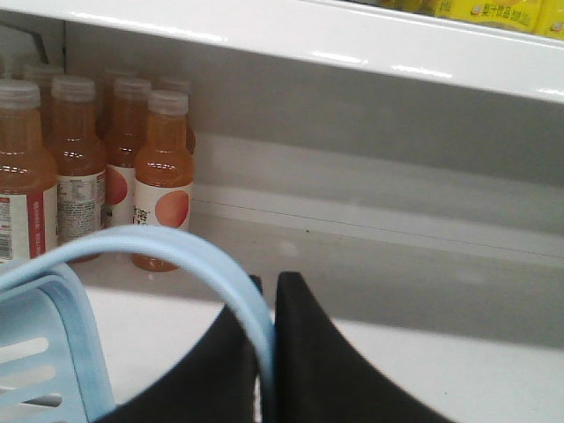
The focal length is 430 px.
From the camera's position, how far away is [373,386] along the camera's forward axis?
68 mm

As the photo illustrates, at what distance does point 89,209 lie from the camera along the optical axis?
0.479 meters

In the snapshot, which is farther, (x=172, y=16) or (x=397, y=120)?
(x=397, y=120)

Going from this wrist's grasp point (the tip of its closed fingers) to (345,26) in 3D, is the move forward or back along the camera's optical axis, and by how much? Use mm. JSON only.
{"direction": "forward", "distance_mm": 99}

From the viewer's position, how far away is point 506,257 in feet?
2.197

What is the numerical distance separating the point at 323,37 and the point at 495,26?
6.05 inches

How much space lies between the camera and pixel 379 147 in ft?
2.004

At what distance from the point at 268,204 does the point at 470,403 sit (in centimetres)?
36.2

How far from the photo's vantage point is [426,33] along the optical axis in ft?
0.720

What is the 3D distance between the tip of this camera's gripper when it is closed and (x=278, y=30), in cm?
15.3

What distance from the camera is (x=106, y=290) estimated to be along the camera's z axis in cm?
46.5

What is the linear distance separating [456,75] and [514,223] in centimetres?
51.6

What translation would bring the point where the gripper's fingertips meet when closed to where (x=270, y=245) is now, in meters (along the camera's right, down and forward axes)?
(-0.002, 0.036, 0.454)

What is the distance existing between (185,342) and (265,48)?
296mm

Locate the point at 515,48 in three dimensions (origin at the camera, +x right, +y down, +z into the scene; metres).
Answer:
(0.124, -0.076, 0.221)

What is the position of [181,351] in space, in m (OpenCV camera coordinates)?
(-0.083, 0.143, 0.402)

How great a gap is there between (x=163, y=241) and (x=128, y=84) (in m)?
0.420

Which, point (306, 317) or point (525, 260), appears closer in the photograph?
point (306, 317)

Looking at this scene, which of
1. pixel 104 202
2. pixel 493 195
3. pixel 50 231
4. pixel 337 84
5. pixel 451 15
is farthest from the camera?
pixel 493 195

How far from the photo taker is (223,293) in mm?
103

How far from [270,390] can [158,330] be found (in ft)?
1.133

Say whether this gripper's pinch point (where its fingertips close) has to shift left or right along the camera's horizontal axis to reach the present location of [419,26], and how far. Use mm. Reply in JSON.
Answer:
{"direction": "right", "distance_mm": 74}

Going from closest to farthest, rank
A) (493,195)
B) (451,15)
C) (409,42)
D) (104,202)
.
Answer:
(409,42)
(451,15)
(104,202)
(493,195)

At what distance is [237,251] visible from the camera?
21.47 inches

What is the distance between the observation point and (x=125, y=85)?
1.581 ft

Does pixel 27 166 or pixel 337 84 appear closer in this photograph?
pixel 27 166

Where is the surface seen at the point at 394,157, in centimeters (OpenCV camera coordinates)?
(17.4, -5.5, 61.6)
